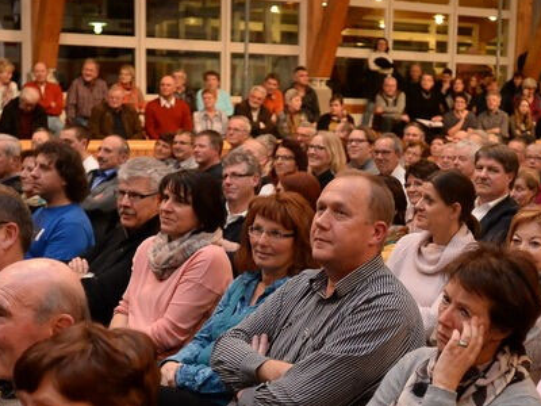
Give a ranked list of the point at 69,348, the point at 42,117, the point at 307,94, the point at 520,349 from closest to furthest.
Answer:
the point at 69,348
the point at 520,349
the point at 42,117
the point at 307,94

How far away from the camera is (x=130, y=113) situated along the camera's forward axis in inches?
413

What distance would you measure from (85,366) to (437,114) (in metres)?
11.2

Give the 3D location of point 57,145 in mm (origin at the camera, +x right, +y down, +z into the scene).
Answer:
(-946, -253, 4366)

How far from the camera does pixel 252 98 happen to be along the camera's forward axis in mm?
10801

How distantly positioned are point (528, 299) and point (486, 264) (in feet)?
0.37

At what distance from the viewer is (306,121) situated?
34.2ft

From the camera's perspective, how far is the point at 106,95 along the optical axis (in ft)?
36.1

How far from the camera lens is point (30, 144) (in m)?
8.82

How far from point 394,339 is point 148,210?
1.80 m

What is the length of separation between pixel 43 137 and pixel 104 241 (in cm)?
317

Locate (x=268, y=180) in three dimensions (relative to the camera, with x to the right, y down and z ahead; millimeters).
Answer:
(-9, -140, 6105)

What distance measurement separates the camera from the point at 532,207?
3190mm

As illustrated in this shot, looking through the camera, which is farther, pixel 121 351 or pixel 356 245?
pixel 356 245

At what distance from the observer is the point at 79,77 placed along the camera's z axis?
1125cm

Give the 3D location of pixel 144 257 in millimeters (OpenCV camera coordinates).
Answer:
(-475, 210, 3645)

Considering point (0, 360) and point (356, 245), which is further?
point (356, 245)

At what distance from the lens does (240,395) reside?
2.46m

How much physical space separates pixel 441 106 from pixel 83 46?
4602 mm

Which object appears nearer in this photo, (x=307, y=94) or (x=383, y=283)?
(x=383, y=283)

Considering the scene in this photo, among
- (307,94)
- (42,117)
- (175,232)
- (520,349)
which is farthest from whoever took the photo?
(307,94)

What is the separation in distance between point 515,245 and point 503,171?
5.42 feet

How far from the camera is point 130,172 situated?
3.90 m
